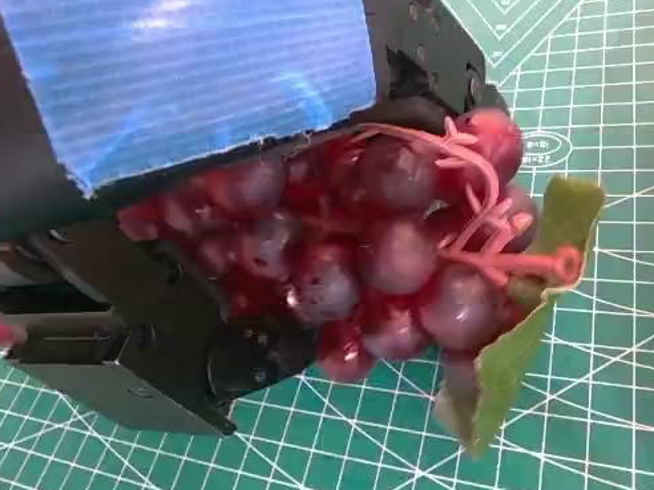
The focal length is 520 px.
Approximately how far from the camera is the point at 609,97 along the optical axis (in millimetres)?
166

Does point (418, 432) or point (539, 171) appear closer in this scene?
point (418, 432)

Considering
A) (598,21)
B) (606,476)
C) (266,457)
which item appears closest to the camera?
(606,476)

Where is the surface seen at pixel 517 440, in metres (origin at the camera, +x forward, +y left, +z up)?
(0.116, -0.044, -0.045)

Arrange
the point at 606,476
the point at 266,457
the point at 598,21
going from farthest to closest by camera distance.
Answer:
the point at 598,21
the point at 266,457
the point at 606,476

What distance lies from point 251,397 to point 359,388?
0.032 meters

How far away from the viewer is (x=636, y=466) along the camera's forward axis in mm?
104

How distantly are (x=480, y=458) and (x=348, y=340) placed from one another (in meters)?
0.043

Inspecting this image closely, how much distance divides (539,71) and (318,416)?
14.2 centimetres

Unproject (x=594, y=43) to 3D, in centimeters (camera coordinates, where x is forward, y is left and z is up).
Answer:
(18.3, -9.6, 7.3)

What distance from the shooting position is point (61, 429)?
0.166 m

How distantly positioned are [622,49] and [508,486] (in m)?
0.152

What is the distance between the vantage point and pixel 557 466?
110 mm

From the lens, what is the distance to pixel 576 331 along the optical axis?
0.125 m

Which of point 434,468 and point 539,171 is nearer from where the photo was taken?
point 434,468

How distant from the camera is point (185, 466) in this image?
14.3cm

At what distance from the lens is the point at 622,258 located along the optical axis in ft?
0.433

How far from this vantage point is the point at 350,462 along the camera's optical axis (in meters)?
0.127

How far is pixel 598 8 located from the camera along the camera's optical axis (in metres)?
0.193

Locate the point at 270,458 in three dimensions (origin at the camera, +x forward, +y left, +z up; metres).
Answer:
(0.135, 0.015, -0.056)

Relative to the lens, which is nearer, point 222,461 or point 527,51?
point 222,461

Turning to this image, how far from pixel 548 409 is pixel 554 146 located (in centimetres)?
8.6

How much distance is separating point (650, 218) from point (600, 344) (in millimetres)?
41
